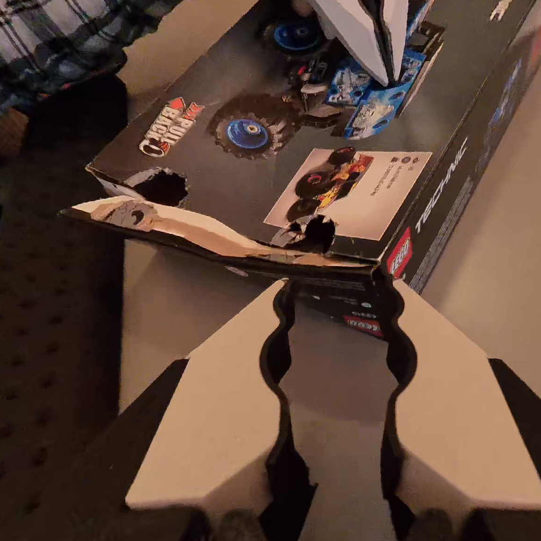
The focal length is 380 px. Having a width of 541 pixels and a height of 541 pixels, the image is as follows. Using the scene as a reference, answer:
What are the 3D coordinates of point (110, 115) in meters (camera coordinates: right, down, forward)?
(-0.140, -0.139, 0.409)

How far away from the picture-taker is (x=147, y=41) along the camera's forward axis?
52.5cm

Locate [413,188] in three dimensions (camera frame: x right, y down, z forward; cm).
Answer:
(6.3, -3.5, 15.9)

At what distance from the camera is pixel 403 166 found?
0.554 feet

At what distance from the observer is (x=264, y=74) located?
25.2cm

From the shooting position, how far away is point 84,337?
251 mm

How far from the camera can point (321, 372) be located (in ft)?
0.646

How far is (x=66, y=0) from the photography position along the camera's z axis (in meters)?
0.337

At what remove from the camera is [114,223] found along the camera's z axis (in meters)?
0.219

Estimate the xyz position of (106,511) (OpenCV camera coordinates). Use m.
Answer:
(-0.025, 0.039, 0.062)

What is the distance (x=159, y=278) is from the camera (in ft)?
0.931

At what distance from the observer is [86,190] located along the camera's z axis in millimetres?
344
